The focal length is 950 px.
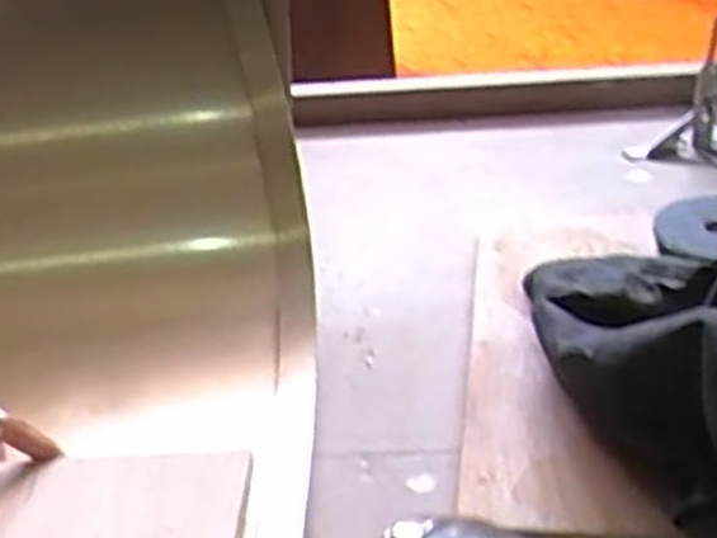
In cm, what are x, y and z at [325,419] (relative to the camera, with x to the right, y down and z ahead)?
(-2.3, 10.6, 66.8)

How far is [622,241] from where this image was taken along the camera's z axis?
0.881m

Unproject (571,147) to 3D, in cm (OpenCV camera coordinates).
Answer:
(25.0, -14.2, 110.1)

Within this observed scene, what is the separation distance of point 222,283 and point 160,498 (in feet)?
0.500

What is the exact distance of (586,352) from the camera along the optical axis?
56.2 cm

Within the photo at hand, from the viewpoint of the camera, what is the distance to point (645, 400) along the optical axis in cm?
54.2

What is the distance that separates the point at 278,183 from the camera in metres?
0.733

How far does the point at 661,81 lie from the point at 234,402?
0.859 meters

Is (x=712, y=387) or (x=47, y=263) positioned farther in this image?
(x=47, y=263)

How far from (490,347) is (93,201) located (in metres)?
0.300

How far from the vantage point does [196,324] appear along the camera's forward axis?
0.648 metres

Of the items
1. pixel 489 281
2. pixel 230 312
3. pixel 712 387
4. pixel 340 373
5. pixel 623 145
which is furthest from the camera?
pixel 623 145

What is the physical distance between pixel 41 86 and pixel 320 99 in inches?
17.23

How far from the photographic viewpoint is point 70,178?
65.0 centimetres

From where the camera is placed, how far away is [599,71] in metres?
1.247

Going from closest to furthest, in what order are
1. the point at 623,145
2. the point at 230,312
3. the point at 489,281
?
the point at 230,312 → the point at 489,281 → the point at 623,145

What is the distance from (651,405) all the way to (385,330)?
0.901ft

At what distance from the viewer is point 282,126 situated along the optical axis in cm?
73.0

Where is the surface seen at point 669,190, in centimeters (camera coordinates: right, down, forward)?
(34.9, -8.8, 105.1)

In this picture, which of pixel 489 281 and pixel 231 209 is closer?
pixel 231 209

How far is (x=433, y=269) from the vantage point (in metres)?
0.876

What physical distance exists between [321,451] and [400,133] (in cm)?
59.7

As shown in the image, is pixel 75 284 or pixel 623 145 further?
pixel 623 145
